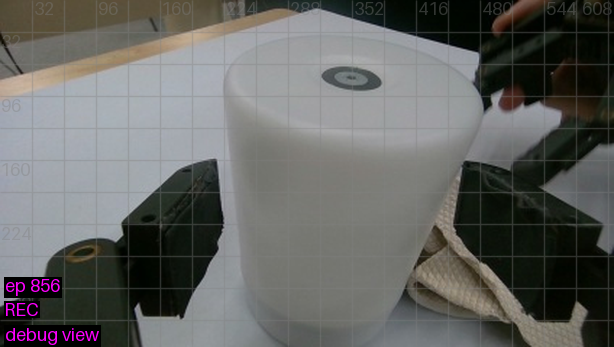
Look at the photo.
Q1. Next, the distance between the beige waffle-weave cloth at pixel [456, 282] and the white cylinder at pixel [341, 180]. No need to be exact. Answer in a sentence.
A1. I'd say 5 inches.

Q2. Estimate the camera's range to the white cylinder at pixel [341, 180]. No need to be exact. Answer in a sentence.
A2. It's about 4 inches away.

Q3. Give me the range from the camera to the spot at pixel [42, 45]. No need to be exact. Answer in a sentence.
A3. The spot at pixel [42, 45] sits about 54 inches away.

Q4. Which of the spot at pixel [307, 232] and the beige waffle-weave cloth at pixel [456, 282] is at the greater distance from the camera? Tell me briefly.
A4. Looks like the beige waffle-weave cloth at pixel [456, 282].

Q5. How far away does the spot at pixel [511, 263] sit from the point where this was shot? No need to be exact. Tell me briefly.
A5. 3 inches, roughly.

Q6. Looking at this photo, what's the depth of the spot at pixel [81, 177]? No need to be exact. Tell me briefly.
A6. Maybe 9 inches.

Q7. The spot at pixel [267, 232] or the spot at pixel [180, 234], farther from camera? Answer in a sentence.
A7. My answer is the spot at pixel [267, 232].

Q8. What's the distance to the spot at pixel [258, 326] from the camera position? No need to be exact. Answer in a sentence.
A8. It's about 6 inches away.

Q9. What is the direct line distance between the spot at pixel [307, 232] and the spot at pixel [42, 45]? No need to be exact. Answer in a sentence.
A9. My estimate is 72 inches.

